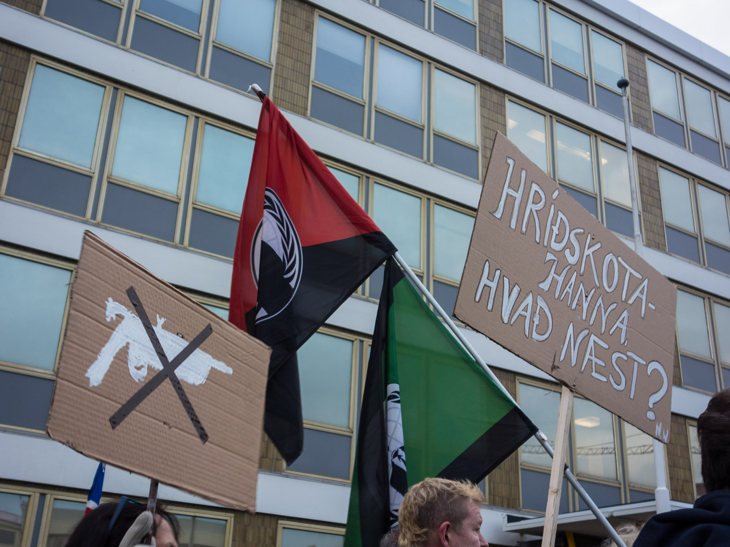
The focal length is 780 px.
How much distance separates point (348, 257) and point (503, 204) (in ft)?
5.12

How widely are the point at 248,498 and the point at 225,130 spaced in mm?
9372

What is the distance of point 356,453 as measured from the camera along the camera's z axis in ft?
15.2

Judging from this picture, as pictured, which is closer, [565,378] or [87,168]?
[565,378]

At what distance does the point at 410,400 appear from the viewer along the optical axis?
4.93 meters

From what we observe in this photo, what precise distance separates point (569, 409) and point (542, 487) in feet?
31.7

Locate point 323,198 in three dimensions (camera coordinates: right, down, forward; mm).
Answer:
(-305, -543, 5637)

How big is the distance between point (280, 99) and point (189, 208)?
2509 mm

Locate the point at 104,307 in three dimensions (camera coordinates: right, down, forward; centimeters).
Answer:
(-93, 12, 277)

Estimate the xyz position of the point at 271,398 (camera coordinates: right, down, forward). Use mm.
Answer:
(-632, 843, 5242)

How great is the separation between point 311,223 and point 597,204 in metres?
11.4

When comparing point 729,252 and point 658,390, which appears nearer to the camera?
point 658,390

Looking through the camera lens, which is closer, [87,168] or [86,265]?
[86,265]

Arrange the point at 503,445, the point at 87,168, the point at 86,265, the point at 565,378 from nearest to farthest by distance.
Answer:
the point at 86,265 < the point at 565,378 < the point at 503,445 < the point at 87,168

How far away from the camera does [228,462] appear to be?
3.09 m

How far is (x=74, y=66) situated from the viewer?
1077 cm

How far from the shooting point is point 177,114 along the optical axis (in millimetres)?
11438

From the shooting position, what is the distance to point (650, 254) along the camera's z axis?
15625mm

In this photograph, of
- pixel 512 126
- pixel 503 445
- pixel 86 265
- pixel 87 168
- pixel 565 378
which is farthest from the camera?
pixel 512 126

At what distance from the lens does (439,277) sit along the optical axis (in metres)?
13.1

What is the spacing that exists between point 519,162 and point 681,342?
41.9 ft

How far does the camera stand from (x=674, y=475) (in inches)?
563

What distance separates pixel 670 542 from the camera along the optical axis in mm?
2039
